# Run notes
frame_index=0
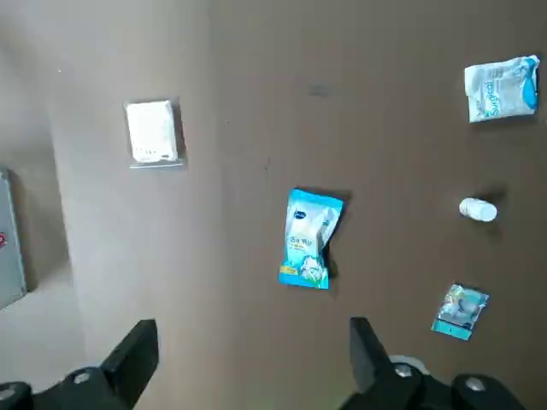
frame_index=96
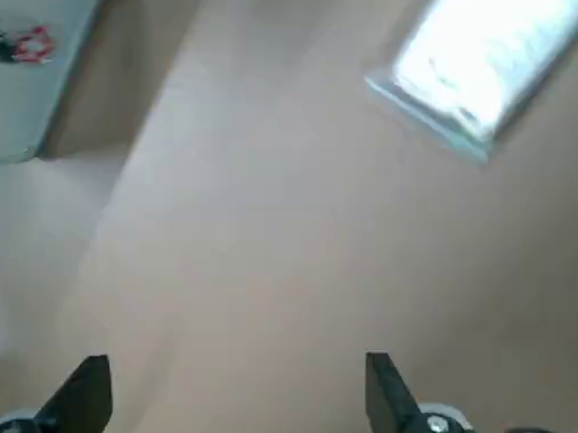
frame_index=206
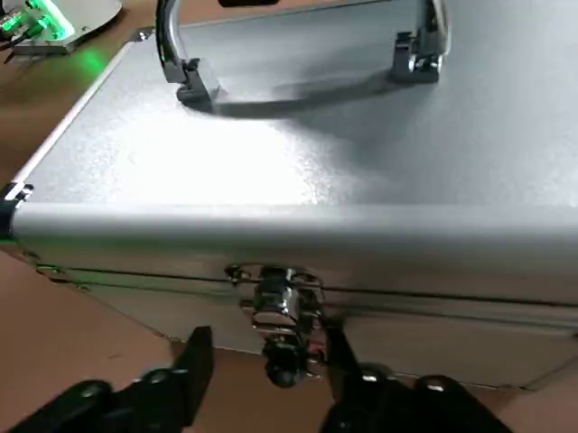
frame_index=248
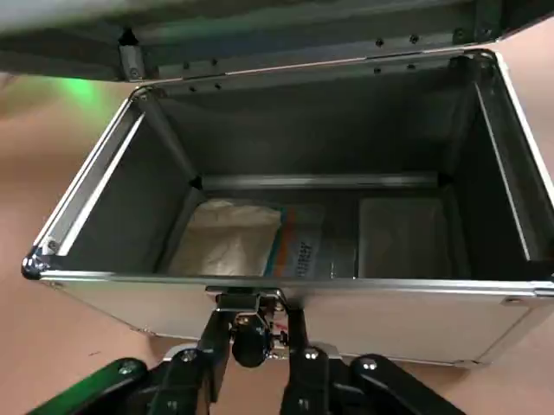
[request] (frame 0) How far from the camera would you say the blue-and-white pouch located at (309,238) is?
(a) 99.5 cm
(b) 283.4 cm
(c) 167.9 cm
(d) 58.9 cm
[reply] d
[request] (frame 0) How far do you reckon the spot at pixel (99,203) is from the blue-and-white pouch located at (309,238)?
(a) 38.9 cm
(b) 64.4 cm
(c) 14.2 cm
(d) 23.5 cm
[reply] a
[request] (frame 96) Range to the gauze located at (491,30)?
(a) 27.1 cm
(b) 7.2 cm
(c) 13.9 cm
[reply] a
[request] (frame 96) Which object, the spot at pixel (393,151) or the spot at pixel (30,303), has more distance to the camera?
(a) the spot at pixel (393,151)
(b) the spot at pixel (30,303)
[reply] b
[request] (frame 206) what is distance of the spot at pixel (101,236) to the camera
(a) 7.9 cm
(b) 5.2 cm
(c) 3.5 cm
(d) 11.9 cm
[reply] d
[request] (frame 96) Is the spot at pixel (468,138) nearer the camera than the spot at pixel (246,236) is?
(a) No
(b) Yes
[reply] b
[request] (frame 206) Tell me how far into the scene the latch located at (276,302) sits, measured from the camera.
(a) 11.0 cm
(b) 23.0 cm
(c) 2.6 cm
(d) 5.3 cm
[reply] a
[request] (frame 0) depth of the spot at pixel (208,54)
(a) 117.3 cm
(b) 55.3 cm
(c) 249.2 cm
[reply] b
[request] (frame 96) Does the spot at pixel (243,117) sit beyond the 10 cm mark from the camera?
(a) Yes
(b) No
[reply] a
